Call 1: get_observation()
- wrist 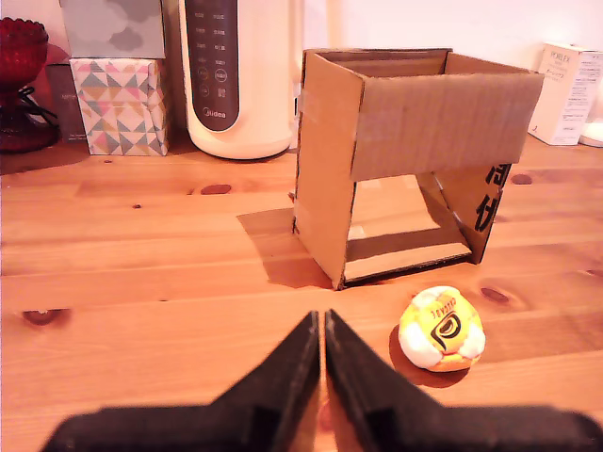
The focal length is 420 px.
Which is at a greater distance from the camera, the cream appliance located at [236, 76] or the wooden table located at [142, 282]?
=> The cream appliance
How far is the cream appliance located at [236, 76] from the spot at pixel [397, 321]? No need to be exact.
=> 14 inches
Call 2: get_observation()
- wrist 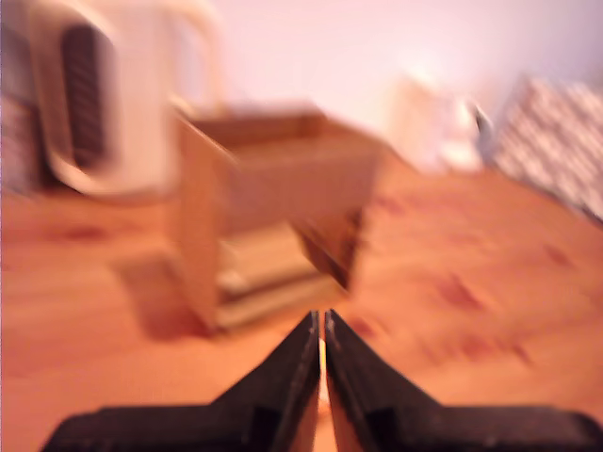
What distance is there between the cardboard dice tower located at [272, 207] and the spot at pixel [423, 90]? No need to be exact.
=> 23 inches
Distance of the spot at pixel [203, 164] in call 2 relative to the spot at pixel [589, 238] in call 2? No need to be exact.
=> 23 inches
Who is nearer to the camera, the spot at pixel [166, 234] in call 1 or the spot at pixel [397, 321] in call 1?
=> The spot at pixel [397, 321] in call 1
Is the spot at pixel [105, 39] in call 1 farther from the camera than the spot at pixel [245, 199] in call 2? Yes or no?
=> Yes
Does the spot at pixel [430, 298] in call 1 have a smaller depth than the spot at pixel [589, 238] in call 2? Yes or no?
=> Yes
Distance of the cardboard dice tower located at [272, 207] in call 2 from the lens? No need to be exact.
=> 13 inches
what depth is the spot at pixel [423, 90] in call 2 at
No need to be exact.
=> 31 inches
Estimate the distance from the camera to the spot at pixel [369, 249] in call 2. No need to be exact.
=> 21 inches
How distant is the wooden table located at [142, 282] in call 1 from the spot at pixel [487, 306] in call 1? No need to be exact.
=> 11 inches
